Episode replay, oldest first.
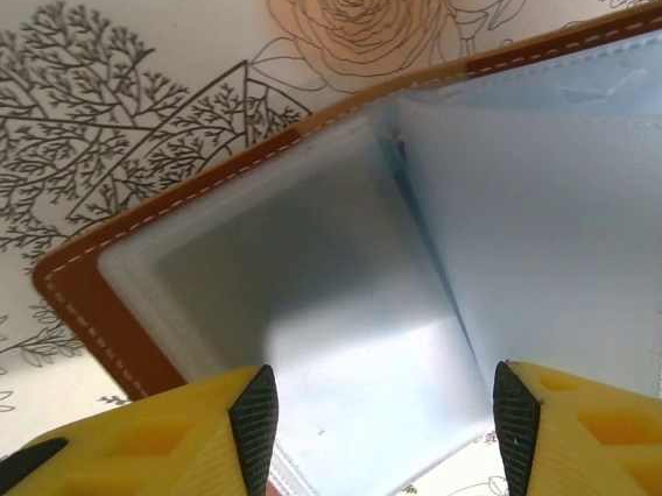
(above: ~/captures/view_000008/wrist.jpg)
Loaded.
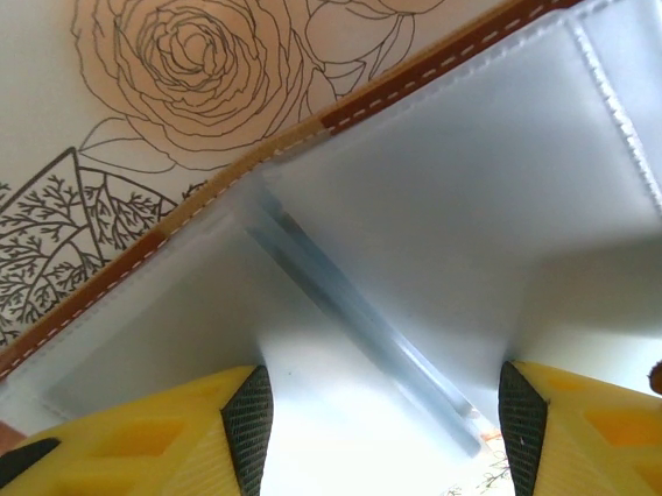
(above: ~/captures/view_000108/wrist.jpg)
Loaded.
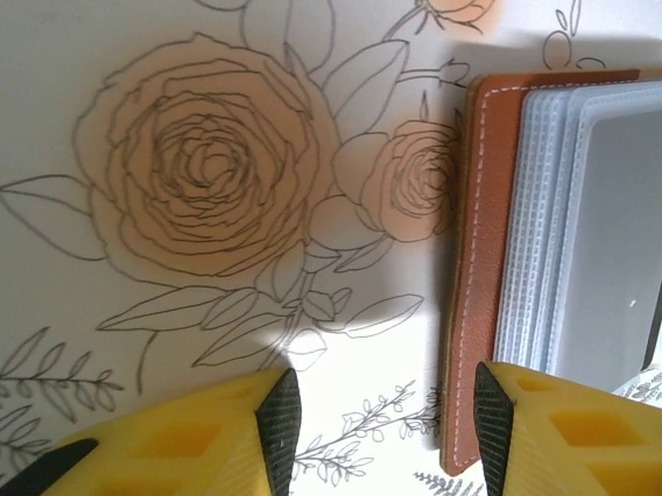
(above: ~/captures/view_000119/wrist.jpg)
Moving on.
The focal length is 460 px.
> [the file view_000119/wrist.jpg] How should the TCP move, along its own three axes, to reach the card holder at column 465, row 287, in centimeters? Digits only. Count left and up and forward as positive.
(-1.8, 1.3, 1.6)
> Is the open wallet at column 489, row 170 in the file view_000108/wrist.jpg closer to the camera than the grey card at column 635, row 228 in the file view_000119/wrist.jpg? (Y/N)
Y
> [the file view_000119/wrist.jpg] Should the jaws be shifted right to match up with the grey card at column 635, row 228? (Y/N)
Y
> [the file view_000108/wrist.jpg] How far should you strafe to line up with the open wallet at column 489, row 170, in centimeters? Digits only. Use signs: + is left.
-1.6
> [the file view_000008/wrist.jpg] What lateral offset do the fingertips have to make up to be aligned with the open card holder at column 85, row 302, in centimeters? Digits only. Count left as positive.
5.7
